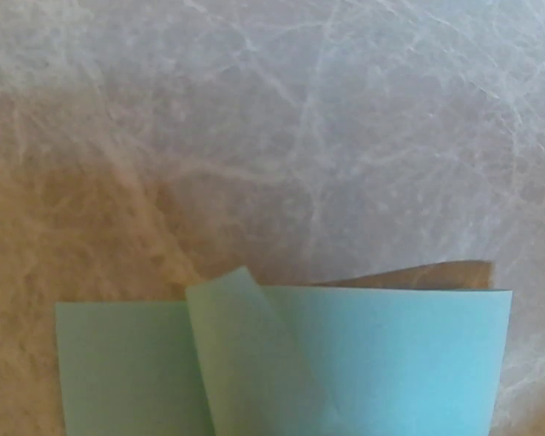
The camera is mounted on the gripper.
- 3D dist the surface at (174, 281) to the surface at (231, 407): 1 in.
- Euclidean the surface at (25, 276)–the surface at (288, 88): 2 in.
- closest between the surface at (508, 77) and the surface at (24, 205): The surface at (24, 205).
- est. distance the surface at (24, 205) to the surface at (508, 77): 5 in.
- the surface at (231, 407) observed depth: 3 in.
